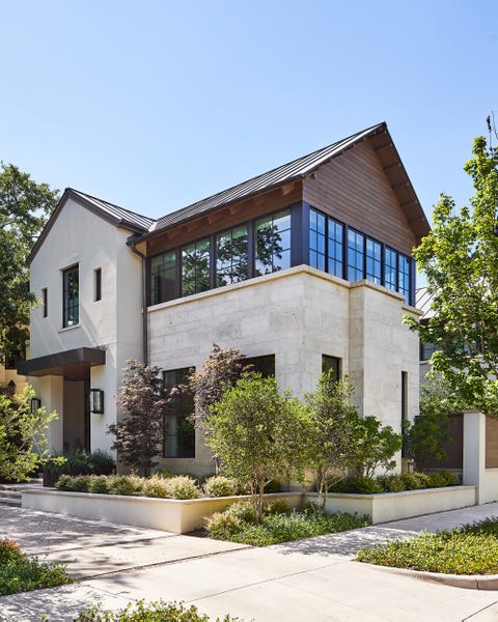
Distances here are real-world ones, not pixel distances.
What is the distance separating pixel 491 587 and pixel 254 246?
1082 cm

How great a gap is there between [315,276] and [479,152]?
5181 millimetres

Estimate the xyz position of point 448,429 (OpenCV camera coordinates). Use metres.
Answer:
(6.16, 3.66, 18.48)

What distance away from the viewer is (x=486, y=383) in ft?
38.5

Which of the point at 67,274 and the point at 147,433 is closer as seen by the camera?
the point at 147,433

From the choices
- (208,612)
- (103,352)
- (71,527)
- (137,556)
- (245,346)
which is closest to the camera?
(208,612)

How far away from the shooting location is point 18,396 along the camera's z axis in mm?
8562

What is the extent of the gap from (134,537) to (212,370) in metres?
4.84

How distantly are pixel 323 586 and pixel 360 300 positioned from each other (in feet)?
32.0

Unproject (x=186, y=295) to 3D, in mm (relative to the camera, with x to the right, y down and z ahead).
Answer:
(-1946, -467, 18594)

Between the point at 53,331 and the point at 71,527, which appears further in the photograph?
the point at 53,331

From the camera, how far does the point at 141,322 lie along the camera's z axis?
19.7 meters

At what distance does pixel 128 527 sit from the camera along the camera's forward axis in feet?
43.4

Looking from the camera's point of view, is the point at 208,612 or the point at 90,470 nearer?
the point at 208,612

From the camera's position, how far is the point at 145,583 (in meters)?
8.04

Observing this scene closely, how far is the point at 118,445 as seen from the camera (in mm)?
17156

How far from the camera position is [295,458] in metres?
11.9

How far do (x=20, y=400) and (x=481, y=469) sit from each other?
46.7 feet

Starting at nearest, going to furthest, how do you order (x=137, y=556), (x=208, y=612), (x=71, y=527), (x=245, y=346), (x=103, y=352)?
(x=208, y=612), (x=137, y=556), (x=71, y=527), (x=245, y=346), (x=103, y=352)

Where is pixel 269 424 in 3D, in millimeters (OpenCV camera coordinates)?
(399, 2243, 11836)

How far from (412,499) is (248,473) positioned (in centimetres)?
496

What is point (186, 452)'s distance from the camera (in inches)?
695

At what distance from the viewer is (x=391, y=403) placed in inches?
687
